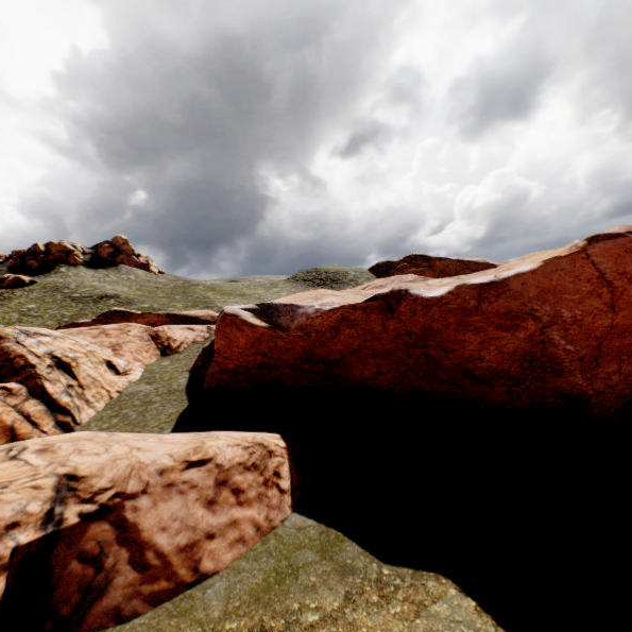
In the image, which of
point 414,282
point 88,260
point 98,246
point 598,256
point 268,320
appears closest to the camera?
point 598,256

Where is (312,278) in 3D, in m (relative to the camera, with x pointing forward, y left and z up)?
(64.51, 0.58, 6.97)

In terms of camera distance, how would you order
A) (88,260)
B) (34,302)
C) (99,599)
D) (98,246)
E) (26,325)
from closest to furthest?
1. (99,599)
2. (26,325)
3. (34,302)
4. (88,260)
5. (98,246)

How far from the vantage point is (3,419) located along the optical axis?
1671cm

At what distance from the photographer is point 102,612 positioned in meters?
8.96

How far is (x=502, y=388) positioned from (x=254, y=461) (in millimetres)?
12351

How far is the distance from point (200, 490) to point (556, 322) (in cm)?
1571

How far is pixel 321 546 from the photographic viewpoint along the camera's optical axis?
1074 centimetres

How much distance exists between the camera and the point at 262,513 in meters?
11.8

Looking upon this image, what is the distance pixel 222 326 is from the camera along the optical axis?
21232mm

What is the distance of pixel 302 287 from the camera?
61.7 metres

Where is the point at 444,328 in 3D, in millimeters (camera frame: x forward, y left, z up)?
(16205, -6195, -628)

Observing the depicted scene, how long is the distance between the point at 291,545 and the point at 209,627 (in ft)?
9.83

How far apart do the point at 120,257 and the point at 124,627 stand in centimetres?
7431

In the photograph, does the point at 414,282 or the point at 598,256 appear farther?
the point at 414,282

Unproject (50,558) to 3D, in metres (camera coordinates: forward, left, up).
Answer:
(9.28, 7.20, -6.58)

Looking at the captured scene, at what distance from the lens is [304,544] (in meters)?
10.9

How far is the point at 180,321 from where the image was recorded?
123ft

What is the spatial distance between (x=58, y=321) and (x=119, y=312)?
11.2 m

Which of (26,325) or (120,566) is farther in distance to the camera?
(26,325)

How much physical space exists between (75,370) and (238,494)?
51.9 feet

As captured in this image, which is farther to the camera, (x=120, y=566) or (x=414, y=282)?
(x=414, y=282)

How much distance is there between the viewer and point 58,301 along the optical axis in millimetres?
49175
